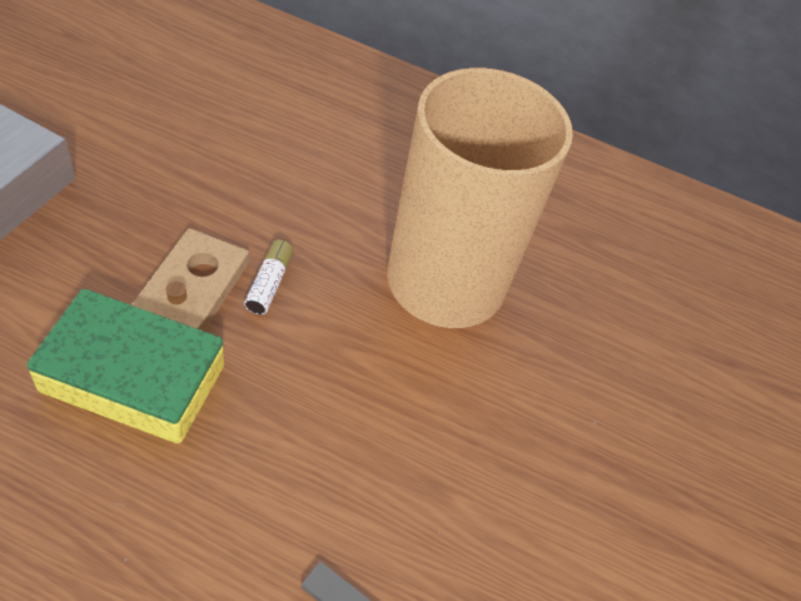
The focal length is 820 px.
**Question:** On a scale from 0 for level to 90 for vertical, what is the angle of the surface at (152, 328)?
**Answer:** approx. 0 degrees

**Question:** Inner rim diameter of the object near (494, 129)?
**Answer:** approx. 76 mm

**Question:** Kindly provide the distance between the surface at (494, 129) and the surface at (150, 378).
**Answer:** approx. 239 mm

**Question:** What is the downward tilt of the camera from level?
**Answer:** approx. 53 degrees

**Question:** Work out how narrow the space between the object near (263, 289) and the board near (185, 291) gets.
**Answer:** approx. 10 mm

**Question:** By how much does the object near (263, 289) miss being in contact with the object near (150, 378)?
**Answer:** approx. 39 mm

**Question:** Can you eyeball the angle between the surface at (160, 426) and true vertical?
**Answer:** approx. 1 degree

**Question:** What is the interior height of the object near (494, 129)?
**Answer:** approx. 131 mm

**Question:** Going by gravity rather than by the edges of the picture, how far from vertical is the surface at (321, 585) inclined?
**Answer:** approx. 90 degrees

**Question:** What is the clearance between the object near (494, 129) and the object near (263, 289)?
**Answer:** approx. 61 mm

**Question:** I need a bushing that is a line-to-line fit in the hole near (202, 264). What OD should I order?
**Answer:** approx. 19 mm

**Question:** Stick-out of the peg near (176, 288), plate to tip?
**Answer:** approx. 8 mm

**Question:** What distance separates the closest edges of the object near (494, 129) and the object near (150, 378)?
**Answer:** approx. 116 mm

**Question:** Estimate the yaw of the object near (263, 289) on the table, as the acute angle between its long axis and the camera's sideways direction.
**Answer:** approx. 76 degrees

